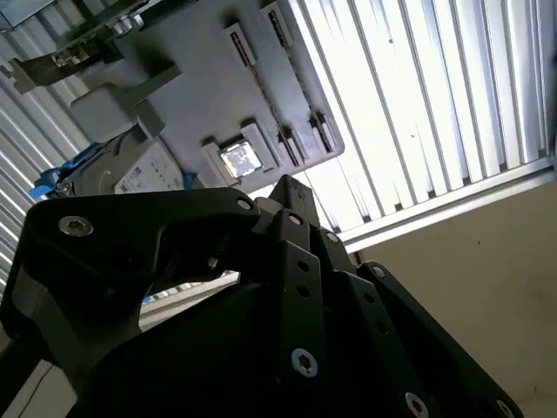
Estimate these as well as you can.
Seen from the camera, the spot at (x=206, y=109) lies further off than the spot at (x=206, y=198) by about 9.4 in.
In the real scene, the spot at (x=291, y=48) and the spot at (x=197, y=37) are separated by 3.4 in, point to point.
Of the spot at (x=191, y=362) and the spot at (x=291, y=48), the more distant from the viewpoint is the spot at (x=291, y=48).
